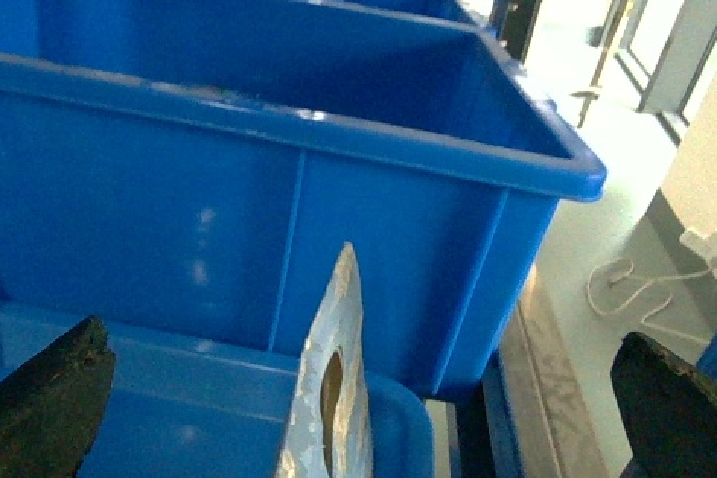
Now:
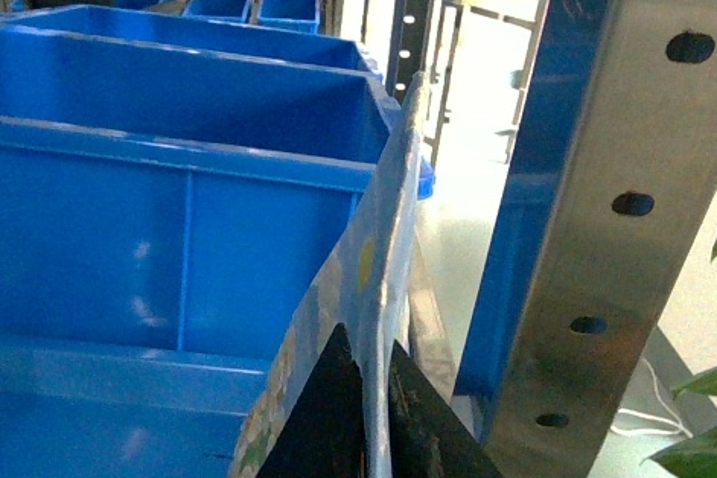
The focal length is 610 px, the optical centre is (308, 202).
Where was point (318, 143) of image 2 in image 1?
[413, 105]
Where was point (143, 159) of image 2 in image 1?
[247, 129]
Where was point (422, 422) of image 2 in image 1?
on the gripper
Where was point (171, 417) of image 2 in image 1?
[256, 425]
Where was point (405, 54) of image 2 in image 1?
[513, 6]
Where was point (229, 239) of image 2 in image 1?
[340, 230]
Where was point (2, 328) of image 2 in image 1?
[70, 306]
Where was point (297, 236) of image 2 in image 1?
[423, 232]
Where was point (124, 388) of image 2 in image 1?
[204, 387]
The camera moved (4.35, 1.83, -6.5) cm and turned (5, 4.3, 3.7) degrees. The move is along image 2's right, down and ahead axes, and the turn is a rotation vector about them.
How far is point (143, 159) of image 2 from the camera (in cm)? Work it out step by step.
In image 1: (247, 129)
Lens distortion: small
With the camera's turn undone = (247, 129) rotated by (-5, -4.3, -3.7) degrees = (198, 188)
Parallax in x = 198 - 143 = 55 px
Pixels from centre = 198 - 308 = -110 px
Depth = (focal length * move right - pixels from centre * move ahead) / parallax = (610 * 4.35 - (-110) * (-6.5)) / 55 = (2653.5 - 715) / 55 = 1938.5 / 55 = 35.2 cm
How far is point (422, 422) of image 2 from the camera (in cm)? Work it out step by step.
In image 1: it moves with the camera, so can't triangulate
Depth by eye: about 7.5 cm
